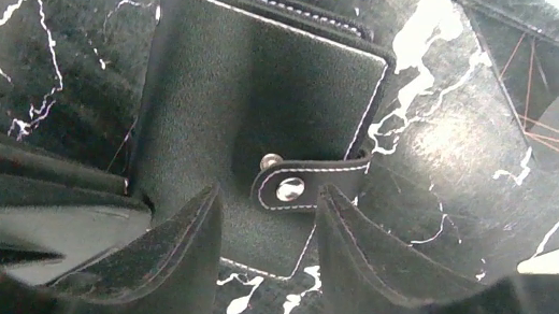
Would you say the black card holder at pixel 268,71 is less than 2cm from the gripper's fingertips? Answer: No.
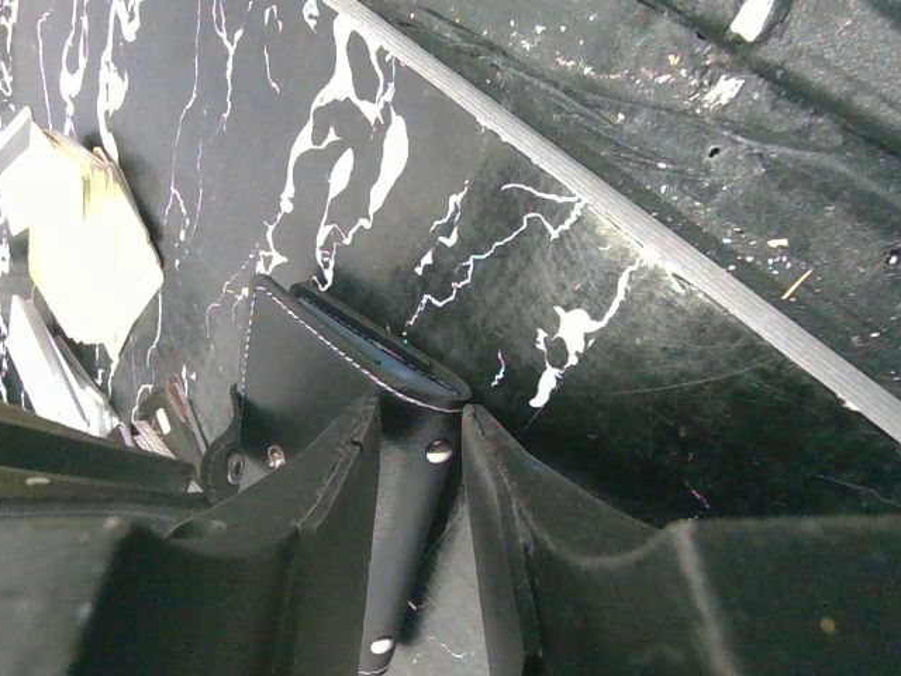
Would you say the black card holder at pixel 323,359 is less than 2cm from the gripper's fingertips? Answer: No.
